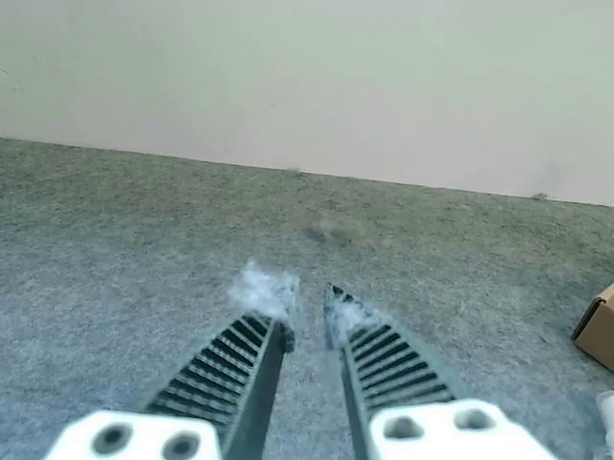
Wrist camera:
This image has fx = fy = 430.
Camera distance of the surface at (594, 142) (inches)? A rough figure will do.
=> 17 inches
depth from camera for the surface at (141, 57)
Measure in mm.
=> 400 millimeters
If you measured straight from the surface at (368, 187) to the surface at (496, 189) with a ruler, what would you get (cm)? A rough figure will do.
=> 14 centimeters
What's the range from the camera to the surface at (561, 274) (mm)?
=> 369 millimeters
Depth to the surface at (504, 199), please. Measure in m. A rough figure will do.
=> 0.47 meters
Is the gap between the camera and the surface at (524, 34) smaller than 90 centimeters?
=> yep
